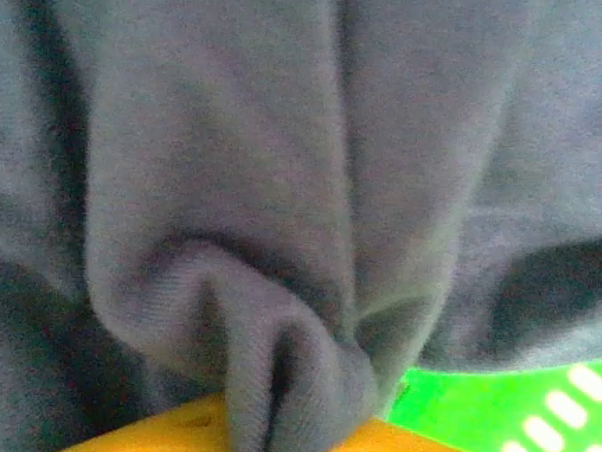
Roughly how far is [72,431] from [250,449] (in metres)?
0.04

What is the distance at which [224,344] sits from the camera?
0.07 metres

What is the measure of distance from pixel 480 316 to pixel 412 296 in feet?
0.07

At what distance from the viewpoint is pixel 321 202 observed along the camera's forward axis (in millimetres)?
64

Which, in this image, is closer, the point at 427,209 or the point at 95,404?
the point at 427,209

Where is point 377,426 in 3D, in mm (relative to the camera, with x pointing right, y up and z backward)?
(11, -28, -78)

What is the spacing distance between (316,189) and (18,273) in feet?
0.16

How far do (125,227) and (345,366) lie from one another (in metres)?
0.03

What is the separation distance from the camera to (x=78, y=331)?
0.09 metres

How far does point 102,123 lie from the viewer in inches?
2.45

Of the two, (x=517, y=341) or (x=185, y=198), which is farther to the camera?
(x=517, y=341)

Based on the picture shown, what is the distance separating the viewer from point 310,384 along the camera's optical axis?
0.06 m

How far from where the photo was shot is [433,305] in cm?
7.5

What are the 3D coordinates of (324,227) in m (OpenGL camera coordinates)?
(0.003, 0.000, -0.065)

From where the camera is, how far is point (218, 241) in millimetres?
69

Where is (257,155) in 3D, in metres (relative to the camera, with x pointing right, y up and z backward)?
(-0.005, 0.008, -0.062)

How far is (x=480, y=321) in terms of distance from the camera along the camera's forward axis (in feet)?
0.30

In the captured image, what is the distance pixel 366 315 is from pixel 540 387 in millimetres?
94

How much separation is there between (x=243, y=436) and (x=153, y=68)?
43mm

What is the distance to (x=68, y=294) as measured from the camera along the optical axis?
0.08m

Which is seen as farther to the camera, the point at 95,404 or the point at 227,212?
the point at 95,404
